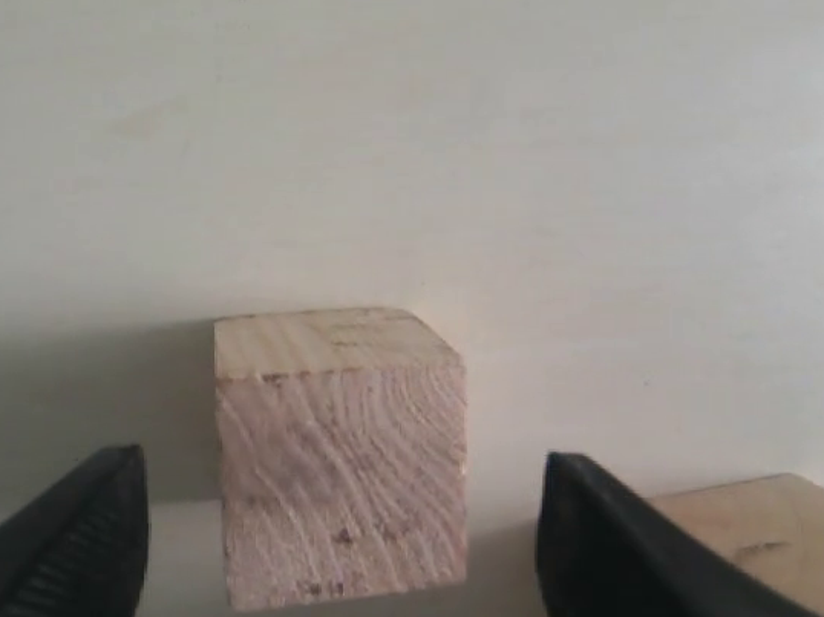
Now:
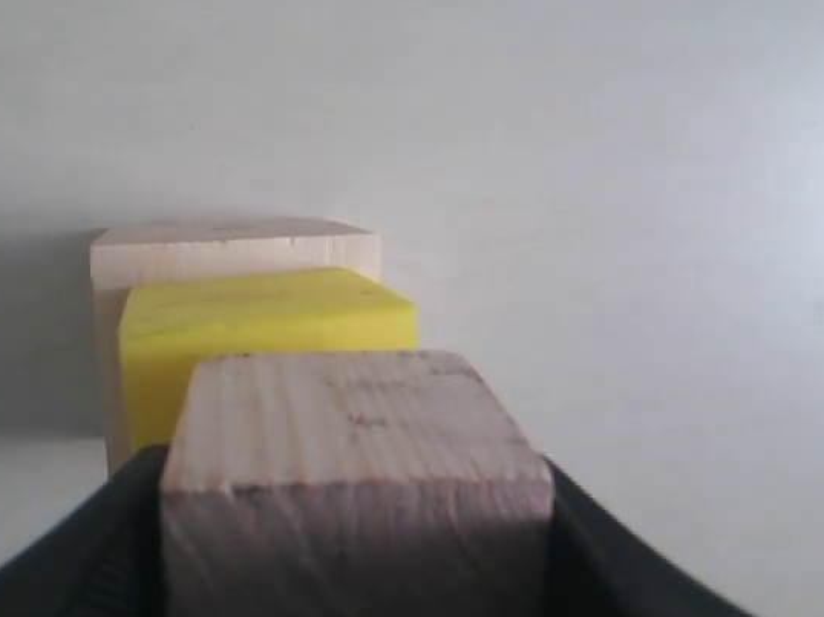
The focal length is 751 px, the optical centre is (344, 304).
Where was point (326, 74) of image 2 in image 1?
[798, 295]
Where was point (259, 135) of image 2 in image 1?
[714, 382]
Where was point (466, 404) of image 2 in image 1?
moved
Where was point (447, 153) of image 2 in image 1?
out of view
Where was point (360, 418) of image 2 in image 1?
moved
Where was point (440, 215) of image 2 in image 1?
out of view
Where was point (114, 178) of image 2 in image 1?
[542, 457]
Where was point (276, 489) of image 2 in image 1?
moved
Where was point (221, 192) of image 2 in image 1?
[666, 456]
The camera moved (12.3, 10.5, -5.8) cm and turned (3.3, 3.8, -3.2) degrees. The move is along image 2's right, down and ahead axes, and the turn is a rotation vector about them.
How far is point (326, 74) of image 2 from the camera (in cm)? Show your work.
Same point in image 1: (798, 295)
Lens distortion: small
Corrected for the turn = (798, 295) rotated by (-3.3, -3.8, 3.2) degrees = (732, 361)
Parallax in x = 732 - 326 = 406 px
Pixels from centre = 732 - 344 = 388 px
Depth = (focal length * move right - pixels from centre * move ahead) / parallax = (751 * 12.3 - 388 * (-5.8)) / 406 = (9237.3 - (-2250.4)) / 406 = 11487.7 / 406 = 28.3 cm
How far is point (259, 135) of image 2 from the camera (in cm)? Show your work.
Same point in image 1: (714, 382)
Lens distortion: small
Corrected for the turn = (714, 382) rotated by (-3.3, -3.8, 3.2) degrees = (651, 442)
Parallax in x = 651 - 259 = 392 px
Pixels from centre = 651 - 344 = 307 px
Depth = (focal length * move right - pixels from centre * move ahead) / parallax = (751 * 12.3 - 307 * (-5.8)) / 392 = (9237.3 - (-1780.6)) / 392 = 11017.9 / 392 = 28.1 cm
